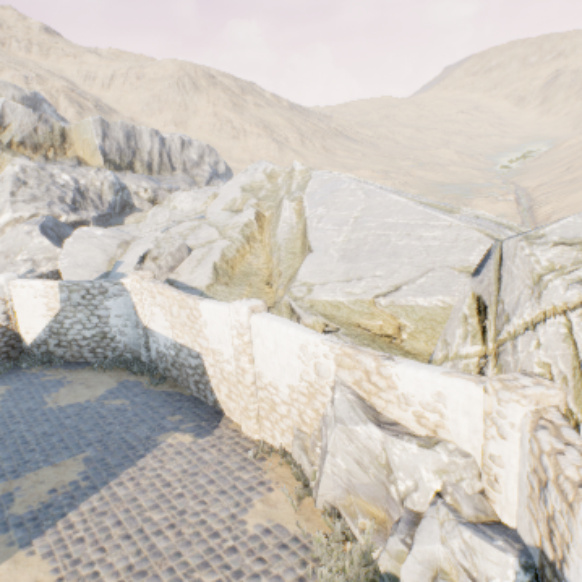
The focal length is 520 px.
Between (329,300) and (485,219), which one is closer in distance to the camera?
(329,300)

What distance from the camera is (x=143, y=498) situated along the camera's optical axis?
1005 cm

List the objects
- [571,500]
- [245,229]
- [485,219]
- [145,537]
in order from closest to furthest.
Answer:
[571,500]
[145,537]
[485,219]
[245,229]

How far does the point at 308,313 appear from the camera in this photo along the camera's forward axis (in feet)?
42.8

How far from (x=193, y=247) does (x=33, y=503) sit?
12.5 meters

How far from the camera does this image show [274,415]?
1142 centimetres

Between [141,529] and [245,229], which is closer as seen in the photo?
[141,529]

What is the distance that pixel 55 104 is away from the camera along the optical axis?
70.3 meters

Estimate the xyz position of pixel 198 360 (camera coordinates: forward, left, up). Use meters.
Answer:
(14.09, 2.59, -1.94)

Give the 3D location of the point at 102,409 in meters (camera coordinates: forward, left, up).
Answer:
(14.22, 5.36, -3.37)

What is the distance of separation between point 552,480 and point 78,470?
959 cm

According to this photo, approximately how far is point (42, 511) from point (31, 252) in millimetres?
16325

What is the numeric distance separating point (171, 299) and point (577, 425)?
1078cm

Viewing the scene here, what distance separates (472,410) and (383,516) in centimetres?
255

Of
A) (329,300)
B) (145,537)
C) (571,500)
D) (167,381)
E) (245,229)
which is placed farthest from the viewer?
(245,229)

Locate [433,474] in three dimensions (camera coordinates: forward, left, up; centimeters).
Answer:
(756, -202, -265)

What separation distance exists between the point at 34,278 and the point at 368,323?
13832 millimetres

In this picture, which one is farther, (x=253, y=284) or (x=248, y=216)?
(x=248, y=216)

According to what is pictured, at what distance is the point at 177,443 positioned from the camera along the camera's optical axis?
39.7 ft

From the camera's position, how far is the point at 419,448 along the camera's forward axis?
25.4 ft

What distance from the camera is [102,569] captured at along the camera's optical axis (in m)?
8.19

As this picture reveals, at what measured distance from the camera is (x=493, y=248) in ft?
32.5

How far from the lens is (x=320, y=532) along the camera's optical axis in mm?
8745
